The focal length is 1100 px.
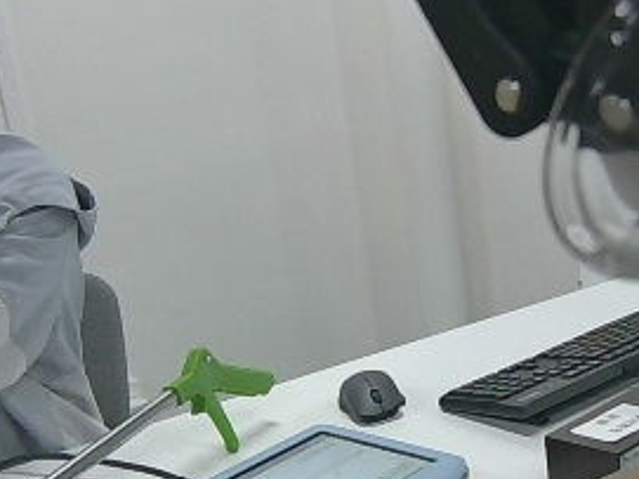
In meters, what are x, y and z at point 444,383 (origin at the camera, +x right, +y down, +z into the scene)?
(0.151, 0.174, 1.315)

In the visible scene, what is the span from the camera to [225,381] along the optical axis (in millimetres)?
1202

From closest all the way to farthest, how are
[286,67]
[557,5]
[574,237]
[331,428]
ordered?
[574,237] → [557,5] → [331,428] → [286,67]

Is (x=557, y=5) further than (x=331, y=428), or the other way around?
(x=331, y=428)

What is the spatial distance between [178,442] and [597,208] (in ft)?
3.662

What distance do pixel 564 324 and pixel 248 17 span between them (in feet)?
4.804

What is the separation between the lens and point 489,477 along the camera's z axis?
1020mm

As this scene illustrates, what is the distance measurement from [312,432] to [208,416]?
0.124 m

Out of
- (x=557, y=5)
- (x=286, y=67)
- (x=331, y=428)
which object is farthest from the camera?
(x=286, y=67)

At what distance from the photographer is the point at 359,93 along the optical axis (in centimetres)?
278.1

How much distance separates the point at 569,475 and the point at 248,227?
1873mm

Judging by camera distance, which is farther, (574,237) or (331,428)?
(331,428)

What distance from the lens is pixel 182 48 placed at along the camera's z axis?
103.25 inches

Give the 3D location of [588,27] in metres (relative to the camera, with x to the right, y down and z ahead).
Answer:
(0.041, -0.032, 0.170)

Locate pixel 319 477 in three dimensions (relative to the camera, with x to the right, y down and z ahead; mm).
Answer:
(-1, 224, 1022)

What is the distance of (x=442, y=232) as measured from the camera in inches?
104.94

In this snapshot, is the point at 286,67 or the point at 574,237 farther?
the point at 286,67

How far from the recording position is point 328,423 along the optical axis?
48.43 inches

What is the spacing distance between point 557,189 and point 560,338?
1.279 metres

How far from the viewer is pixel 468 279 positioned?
2.664 m

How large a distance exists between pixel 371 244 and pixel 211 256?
0.438 m

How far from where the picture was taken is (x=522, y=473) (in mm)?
1020

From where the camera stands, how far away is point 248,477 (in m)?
1.051
